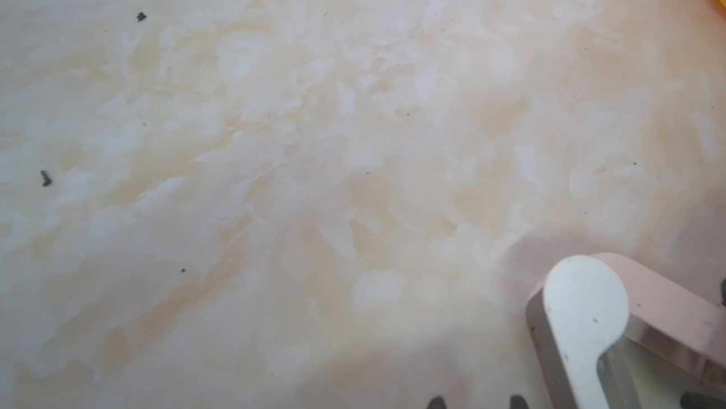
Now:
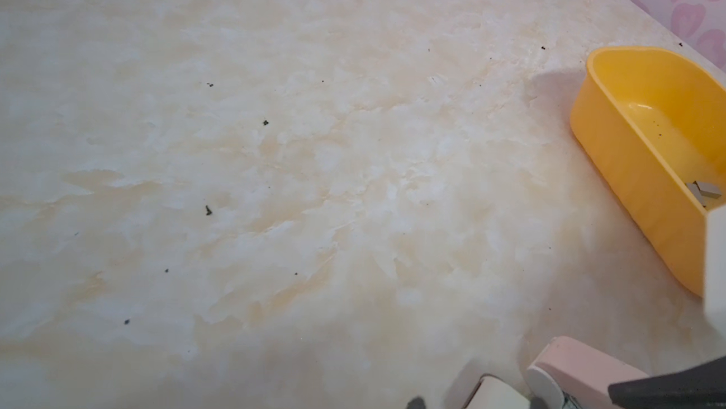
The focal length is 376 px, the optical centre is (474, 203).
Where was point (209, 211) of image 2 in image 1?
[47, 180]
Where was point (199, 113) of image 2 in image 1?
[40, 18]
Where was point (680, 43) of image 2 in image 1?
out of view
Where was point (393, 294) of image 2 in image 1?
[350, 286]
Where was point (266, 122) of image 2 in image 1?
[142, 16]
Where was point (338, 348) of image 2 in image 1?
[252, 399]
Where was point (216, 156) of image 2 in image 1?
[63, 84]
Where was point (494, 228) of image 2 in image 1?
[530, 140]
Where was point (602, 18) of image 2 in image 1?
out of view
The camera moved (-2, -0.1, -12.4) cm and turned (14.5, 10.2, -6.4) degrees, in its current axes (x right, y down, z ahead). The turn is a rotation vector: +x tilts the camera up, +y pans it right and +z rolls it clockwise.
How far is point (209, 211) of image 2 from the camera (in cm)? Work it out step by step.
Same point in image 1: (47, 180)
Lens distortion: small
Corrected for the turn = (47, 180) rotated by (-14.5, -10.2, 6.4) degrees = (-145, 217)
Parallax in x = -145 - 209 = -354 px
Pixels from centre = -145 - 474 = -619 px
Depth = (focal length · move right - pixels from centre · move ahead) / parallax = (376 · (-2) - (-619) · (-12.4)) / (-354) = (-752 - 7675.6) / (-354) = -8427.6 / (-354) = 23.8 cm
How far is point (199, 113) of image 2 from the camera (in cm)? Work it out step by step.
Same point in image 1: (40, 18)
Lens distortion: small, but non-square pixels can throw off triangulation
Depth ≈ 27.9 cm
